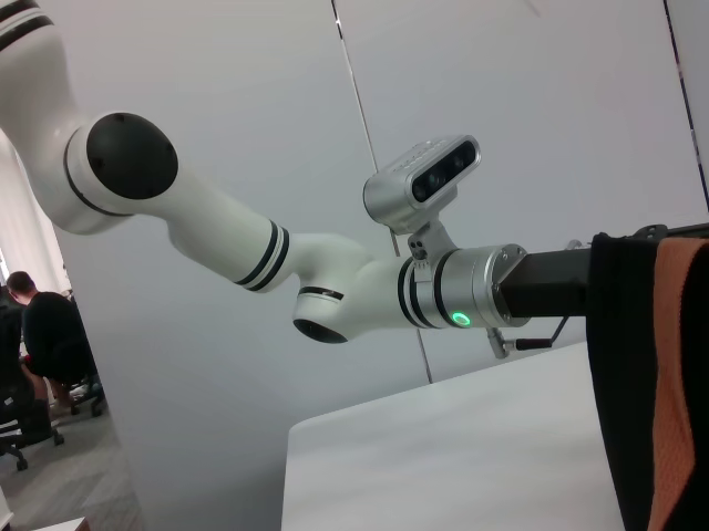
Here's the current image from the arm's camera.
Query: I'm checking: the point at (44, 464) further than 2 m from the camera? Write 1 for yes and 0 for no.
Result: 1
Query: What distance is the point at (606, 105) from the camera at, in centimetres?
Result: Roughly 85.0 cm.
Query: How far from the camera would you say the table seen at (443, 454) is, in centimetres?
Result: Roughly 62.1 cm.
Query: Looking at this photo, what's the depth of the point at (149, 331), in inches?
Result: Roughly 32.0 in.
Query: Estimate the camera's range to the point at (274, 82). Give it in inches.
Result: Roughly 31.3 in.
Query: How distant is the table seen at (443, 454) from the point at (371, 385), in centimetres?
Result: Roughly 24.1 cm.
